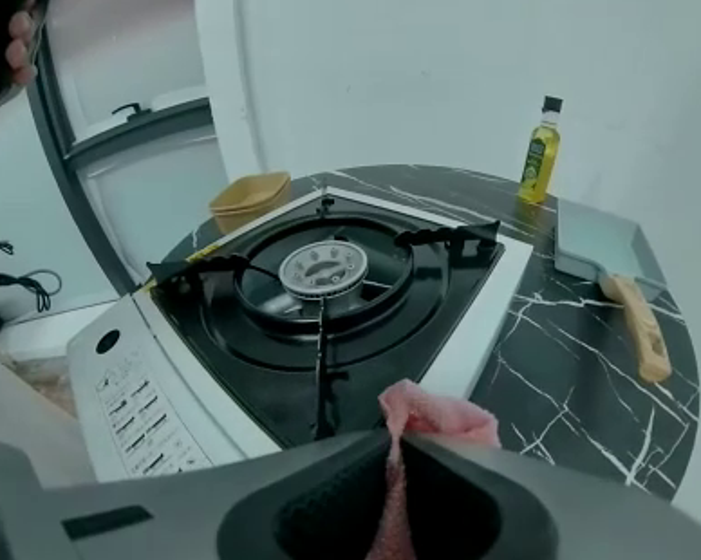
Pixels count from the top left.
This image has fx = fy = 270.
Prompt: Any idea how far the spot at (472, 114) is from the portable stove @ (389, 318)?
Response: 97.4 cm.

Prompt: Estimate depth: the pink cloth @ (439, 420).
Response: 10.2 cm.

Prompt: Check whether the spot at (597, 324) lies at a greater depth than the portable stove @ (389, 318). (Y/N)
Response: Y.

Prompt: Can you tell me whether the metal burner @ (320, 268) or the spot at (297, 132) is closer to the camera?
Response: The metal burner @ (320, 268).

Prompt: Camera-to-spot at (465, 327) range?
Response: 14.8 cm.

